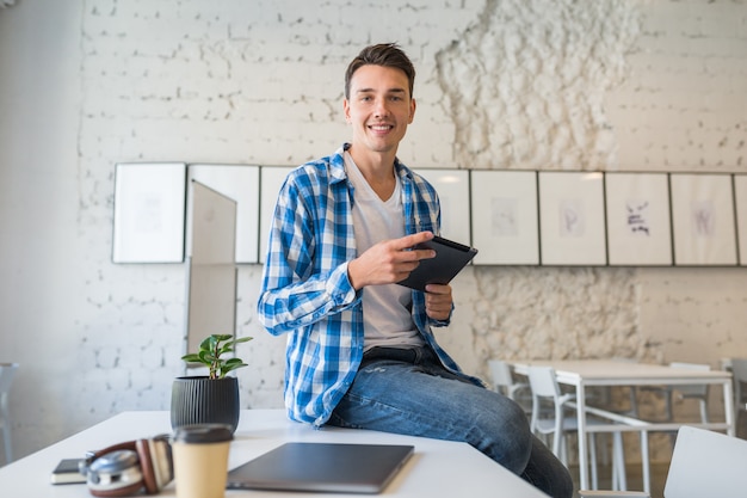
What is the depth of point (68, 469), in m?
0.761
